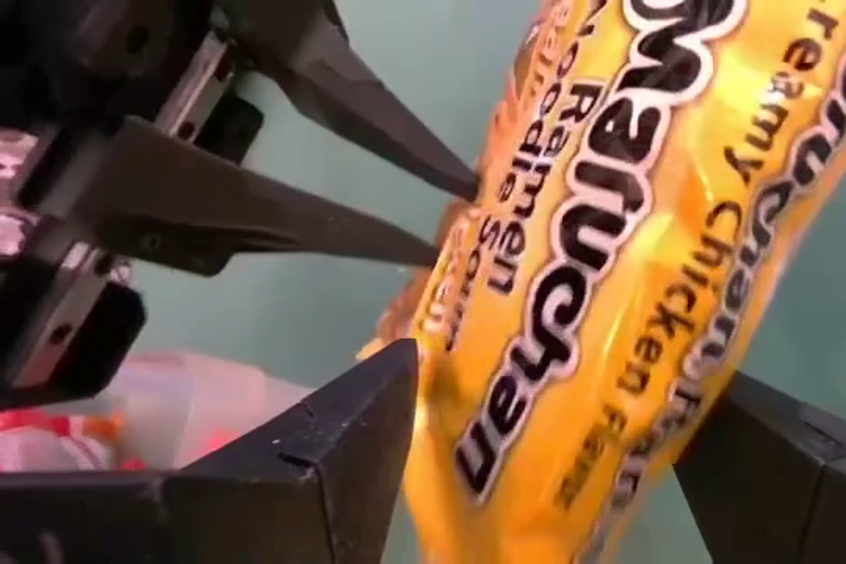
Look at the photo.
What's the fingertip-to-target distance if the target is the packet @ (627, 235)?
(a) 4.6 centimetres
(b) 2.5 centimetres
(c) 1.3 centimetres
a
